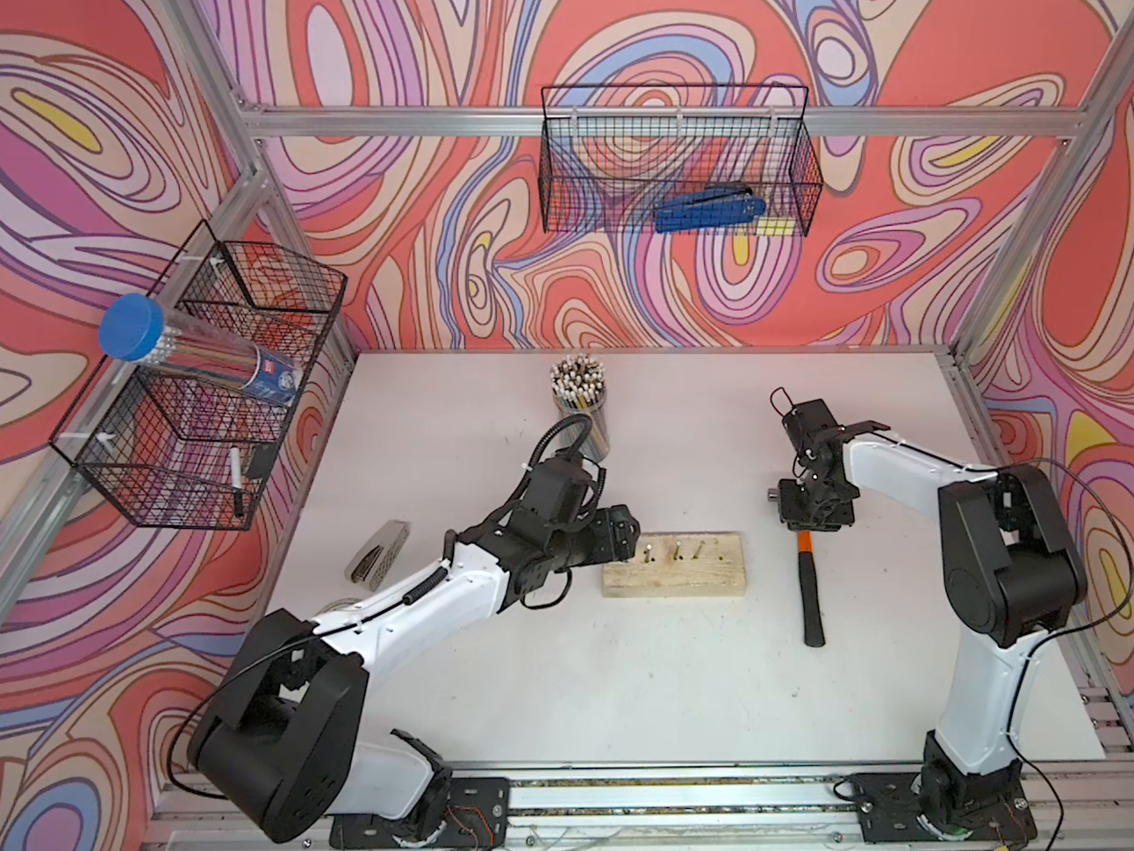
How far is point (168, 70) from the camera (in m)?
0.788
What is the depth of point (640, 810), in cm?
76.3
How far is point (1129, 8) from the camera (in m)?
0.817
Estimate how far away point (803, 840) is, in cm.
74.1
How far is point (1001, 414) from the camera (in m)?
1.160
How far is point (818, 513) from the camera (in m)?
0.868
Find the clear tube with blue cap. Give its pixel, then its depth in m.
(139, 327), 0.626 m
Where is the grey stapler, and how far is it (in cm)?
(372, 558), 92.6 cm
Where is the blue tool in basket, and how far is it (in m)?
(739, 205), 0.879 m
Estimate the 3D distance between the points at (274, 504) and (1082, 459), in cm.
123.4
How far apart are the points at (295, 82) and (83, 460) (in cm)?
56.9
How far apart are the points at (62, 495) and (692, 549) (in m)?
0.707
